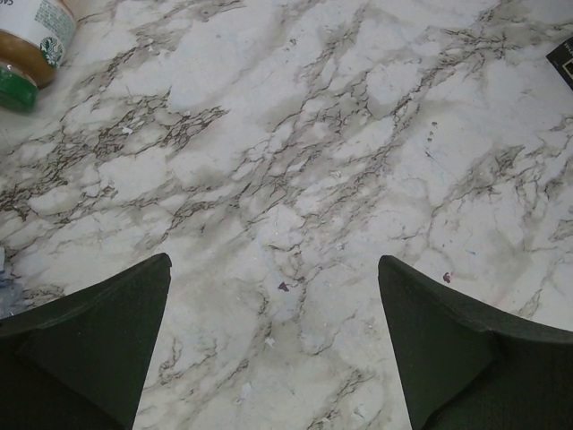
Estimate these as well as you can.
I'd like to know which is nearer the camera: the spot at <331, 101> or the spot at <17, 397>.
the spot at <17, 397>
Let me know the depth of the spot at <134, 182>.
about 11.9 inches
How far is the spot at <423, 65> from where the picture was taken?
about 14.6 inches
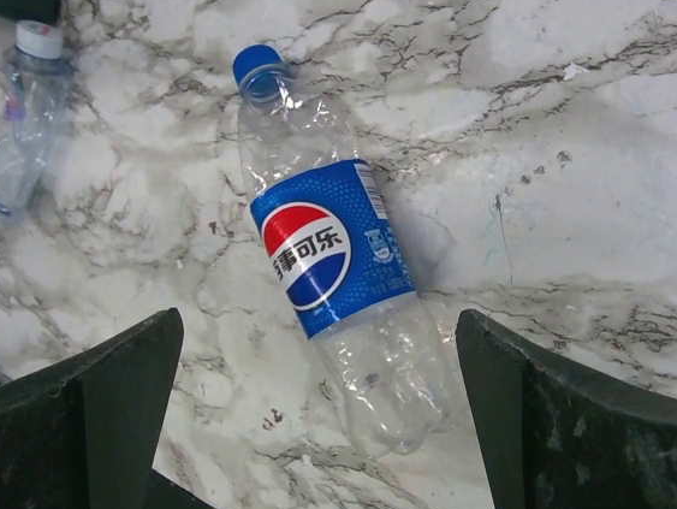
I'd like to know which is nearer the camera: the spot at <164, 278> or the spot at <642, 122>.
the spot at <642, 122>
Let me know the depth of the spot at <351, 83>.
about 10.6 inches
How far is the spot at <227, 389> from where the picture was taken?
about 13.1 inches
